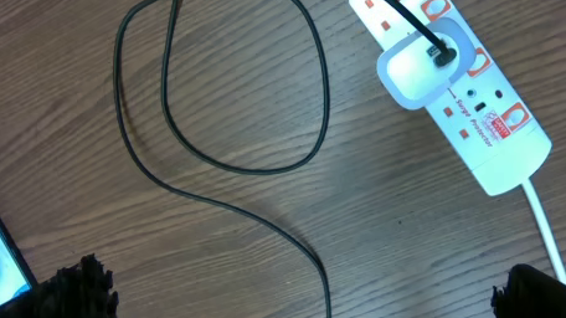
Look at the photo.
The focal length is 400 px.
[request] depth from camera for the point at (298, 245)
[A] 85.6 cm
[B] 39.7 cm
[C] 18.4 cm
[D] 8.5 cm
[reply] B
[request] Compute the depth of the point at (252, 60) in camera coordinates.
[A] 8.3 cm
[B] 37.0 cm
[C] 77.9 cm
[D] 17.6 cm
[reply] B
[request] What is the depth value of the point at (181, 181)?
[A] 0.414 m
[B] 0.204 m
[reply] A
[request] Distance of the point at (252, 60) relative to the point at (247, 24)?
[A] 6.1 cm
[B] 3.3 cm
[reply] B
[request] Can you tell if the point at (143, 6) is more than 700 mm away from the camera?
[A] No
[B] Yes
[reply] A
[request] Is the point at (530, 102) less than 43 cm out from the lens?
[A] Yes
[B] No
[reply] A
